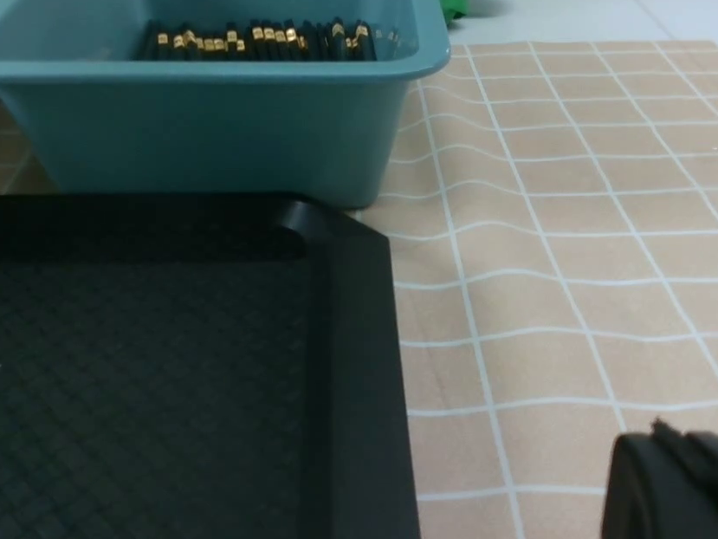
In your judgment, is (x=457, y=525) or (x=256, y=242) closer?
(x=457, y=525)

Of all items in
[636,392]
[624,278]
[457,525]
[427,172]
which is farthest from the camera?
[427,172]

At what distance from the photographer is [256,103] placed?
0.362 metres

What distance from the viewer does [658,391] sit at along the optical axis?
0.317 meters

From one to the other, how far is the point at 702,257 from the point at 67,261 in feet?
1.022

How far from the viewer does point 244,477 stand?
28.0cm

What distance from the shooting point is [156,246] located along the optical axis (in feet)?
1.282

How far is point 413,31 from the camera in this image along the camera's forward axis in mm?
400

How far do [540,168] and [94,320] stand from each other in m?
0.262

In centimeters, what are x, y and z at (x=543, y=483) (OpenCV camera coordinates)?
(6.7, 7.8, 28.2)

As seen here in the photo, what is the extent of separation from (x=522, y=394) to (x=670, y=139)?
0.821ft

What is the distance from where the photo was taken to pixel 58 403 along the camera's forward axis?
30.9cm

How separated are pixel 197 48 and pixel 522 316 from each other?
0.340 meters

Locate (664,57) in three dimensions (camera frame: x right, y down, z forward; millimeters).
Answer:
(229, -158, 588)

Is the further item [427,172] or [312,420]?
[427,172]

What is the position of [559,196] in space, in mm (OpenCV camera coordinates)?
(112, -41, 435)

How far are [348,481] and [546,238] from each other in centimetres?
20.2

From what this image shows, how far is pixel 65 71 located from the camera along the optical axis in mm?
343

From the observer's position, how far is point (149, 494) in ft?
0.903

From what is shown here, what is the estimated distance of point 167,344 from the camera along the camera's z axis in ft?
1.105

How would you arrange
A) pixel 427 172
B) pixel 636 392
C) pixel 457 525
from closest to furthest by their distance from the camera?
pixel 457 525
pixel 636 392
pixel 427 172

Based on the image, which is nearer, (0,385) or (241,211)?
(0,385)

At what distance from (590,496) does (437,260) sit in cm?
14.6
